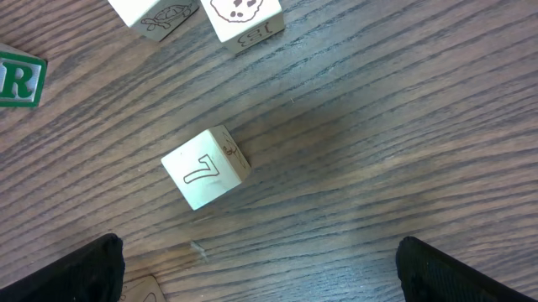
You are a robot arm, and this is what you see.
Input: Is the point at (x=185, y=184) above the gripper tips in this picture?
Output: Yep.
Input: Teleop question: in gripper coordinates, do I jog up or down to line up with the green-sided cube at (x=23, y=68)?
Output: Move up.
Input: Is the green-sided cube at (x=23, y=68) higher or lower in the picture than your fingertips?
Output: The green-sided cube at (x=23, y=68) is higher in the picture.
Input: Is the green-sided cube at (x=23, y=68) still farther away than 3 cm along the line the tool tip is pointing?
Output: Yep.
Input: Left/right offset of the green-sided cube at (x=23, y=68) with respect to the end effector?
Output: I'd say 5.3 in to the left.
